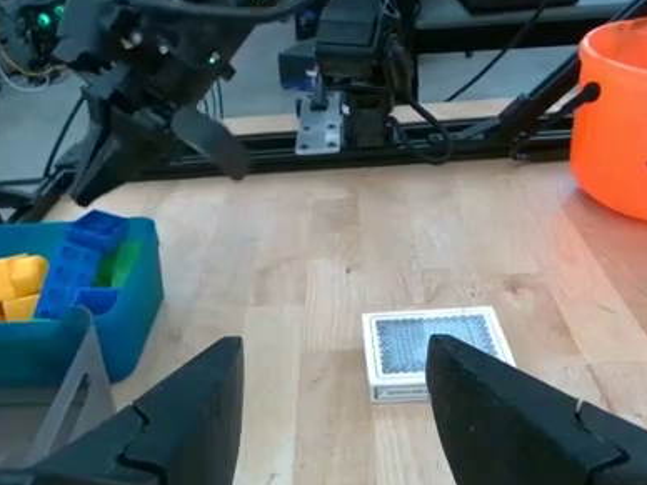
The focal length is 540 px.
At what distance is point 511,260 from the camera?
456 mm

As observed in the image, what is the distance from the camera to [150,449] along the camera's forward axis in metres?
0.060

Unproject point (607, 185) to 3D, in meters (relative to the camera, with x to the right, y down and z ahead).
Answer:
(0.243, -0.048, 0.483)

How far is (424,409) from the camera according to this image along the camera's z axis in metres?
0.339

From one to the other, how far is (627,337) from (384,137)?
334 millimetres

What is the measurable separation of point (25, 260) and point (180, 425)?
1.243 ft

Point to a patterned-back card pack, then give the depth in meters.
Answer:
[404, 350], 0.357 meters

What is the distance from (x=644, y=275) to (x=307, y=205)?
0.975 feet

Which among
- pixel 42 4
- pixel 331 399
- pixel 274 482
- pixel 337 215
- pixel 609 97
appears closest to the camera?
pixel 274 482

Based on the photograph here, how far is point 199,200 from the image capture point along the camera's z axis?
1.900 ft

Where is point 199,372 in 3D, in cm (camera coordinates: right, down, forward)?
(-2.0, 2.1, 8.5)

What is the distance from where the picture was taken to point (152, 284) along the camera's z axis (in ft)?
1.351

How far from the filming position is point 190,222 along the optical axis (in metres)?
0.544

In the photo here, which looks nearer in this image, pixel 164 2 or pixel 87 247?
pixel 164 2

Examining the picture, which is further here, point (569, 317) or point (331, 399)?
point (569, 317)

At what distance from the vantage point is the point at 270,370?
1.222 feet

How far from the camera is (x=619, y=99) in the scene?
439mm

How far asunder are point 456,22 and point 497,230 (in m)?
0.508
